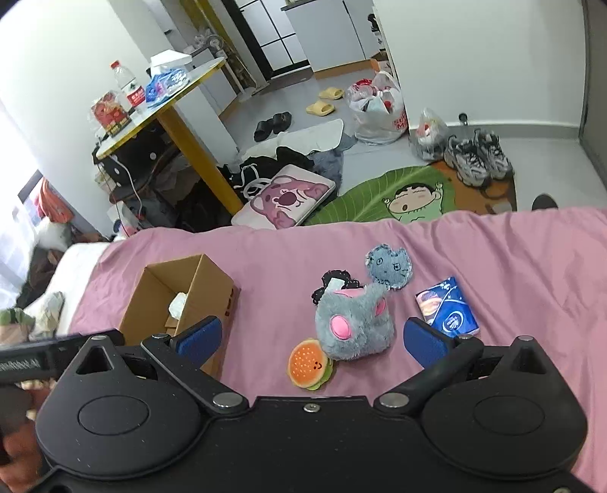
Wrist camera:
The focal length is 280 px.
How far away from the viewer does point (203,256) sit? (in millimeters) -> It's about 394 mm away.
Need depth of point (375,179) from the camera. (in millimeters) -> It's about 1173 mm away.
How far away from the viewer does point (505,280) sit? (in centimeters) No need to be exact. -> It's about 28 cm away.
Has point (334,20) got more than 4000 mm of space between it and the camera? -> No
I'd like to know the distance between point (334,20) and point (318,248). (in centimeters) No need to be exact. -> Around 224 cm.
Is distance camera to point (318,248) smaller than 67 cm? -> Yes
